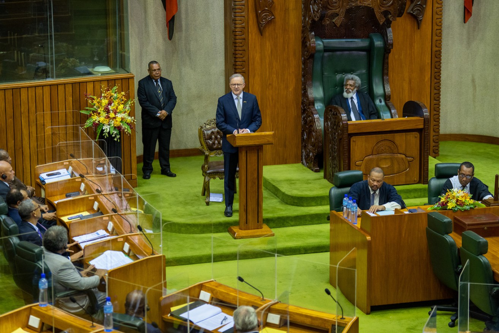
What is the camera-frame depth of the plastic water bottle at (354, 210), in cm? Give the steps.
Edge pixels: (354, 199), (354, 224)
Real span parallel to the image plane: about 22.0 cm
Span in the image = 224 - 199 = 25 px
Focal length: about 1400 px
Depth = focal length * real span / span in the image = 1400 * 22.0 / 25 = 1232.0 cm
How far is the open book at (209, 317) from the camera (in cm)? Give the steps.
Edge pixels: (180, 315), (233, 323)
Real span parallel to the image plane: about 34.8 cm
Span in the image = sqrt((233 - 180)^2 + (323 - 315)^2) = 54 px
Depth = focal length * real span / span in the image = 1400 * 34.8 / 54 = 902.2 cm
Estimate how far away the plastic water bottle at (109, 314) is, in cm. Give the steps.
Edge pixels: (108, 296), (108, 332)
Real span parallel to the image plane: about 21.7 cm
Span in the image = 332 - 296 = 36 px
Depth = focal length * real span / span in the image = 1400 * 21.7 / 36 = 843.9 cm
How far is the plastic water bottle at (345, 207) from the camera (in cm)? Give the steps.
Edge pixels: (345, 193), (344, 218)
Real span parallel to the image plane: about 21.6 cm
Span in the image = sqrt((345 - 344)^2 + (218 - 193)^2) = 25 px
Depth = focal length * real span / span in the image = 1400 * 21.6 / 25 = 1209.6 cm
